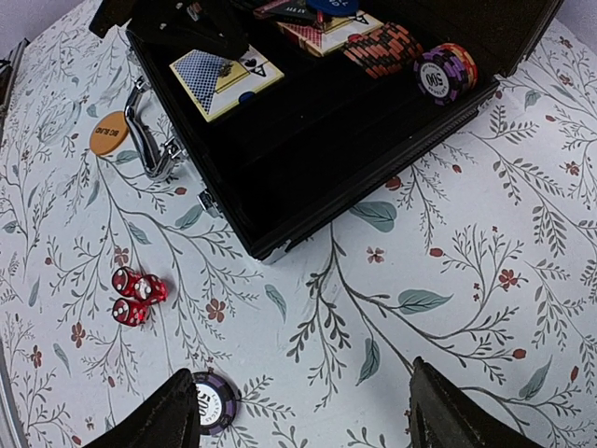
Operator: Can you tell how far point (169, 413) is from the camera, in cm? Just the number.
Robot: 7.1
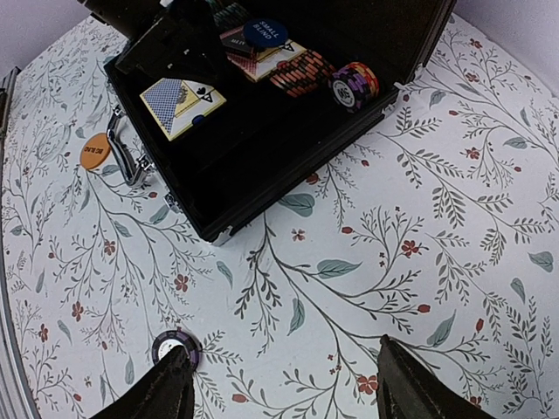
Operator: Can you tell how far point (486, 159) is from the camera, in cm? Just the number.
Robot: 22.7
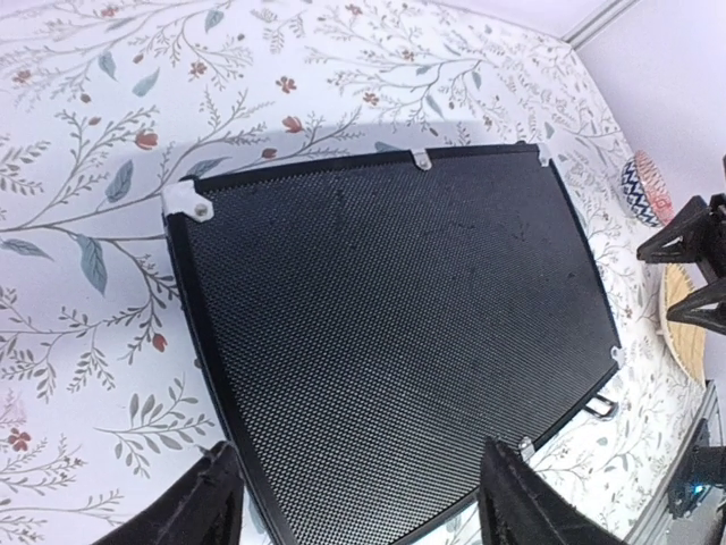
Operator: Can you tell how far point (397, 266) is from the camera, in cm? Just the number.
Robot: 19.9
